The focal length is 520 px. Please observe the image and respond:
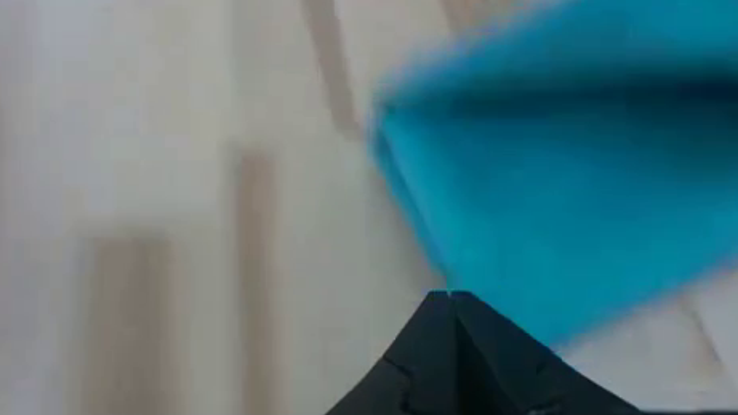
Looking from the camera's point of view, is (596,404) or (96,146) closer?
(596,404)

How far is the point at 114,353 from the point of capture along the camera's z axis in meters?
0.138

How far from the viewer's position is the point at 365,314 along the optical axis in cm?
14.4

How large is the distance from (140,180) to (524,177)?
11.9cm

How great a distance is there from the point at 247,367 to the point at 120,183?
73 millimetres

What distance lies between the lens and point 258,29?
0.203 metres

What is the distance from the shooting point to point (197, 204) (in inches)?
6.38

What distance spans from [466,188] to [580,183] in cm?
3.5

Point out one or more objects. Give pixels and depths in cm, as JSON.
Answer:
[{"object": "towel", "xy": [636, 138], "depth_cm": 16.3}]

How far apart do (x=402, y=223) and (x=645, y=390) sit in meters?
0.082

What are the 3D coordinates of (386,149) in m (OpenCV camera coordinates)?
(0.006, -0.019, 0.172)

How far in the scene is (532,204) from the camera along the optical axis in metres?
0.150

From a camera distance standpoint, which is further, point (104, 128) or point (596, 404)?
point (104, 128)

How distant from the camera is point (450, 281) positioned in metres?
0.141

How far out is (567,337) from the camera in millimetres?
134

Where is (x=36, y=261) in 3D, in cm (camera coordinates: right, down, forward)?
(-9.4, 1.6, 15.1)

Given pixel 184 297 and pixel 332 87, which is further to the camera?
pixel 332 87

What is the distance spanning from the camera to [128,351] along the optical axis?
0.138 meters
